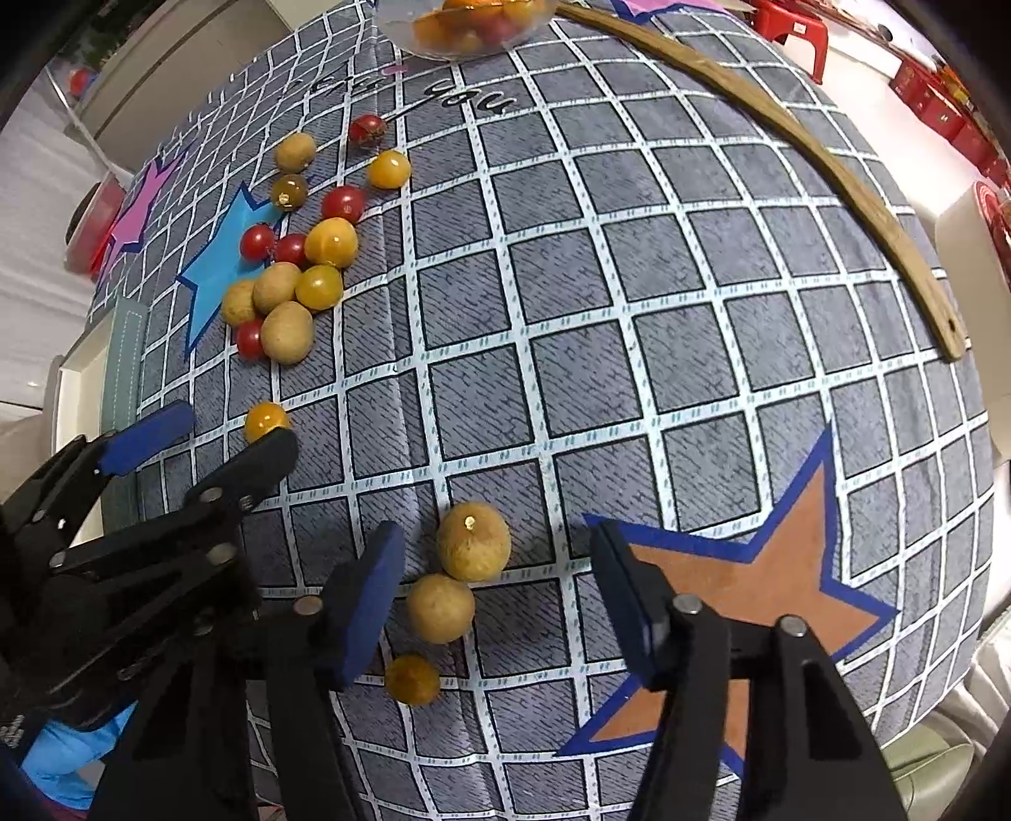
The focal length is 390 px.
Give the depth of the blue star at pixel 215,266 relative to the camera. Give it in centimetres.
roughly 18.8 cm
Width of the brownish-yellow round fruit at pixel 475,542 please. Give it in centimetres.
roughly 2.4 cm
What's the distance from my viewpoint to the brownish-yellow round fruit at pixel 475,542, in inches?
roughly 4.5 in
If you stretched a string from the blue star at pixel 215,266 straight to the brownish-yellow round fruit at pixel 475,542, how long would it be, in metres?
roughly 0.238 m
